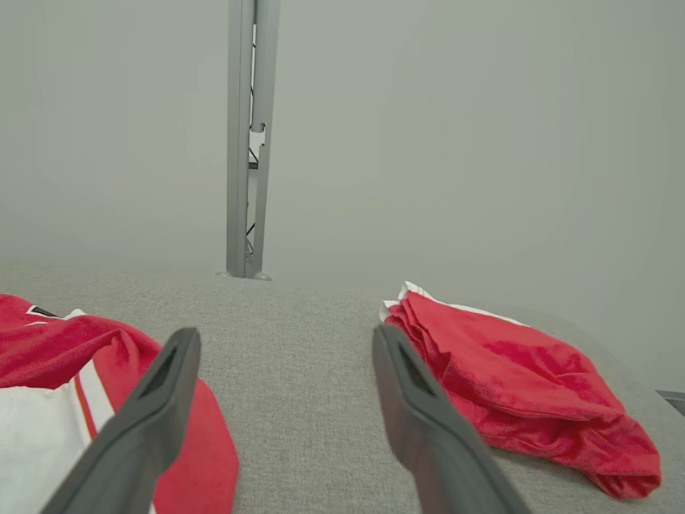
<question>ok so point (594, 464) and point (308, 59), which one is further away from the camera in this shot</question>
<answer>point (308, 59)</answer>
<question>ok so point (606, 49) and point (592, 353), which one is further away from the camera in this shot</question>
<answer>point (606, 49)</answer>
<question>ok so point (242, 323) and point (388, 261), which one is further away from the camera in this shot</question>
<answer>point (388, 261)</answer>
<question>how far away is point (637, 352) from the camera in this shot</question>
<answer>approximately 92.8 centimeters</answer>
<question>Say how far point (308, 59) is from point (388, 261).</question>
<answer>approximately 36.3 centimeters</answer>
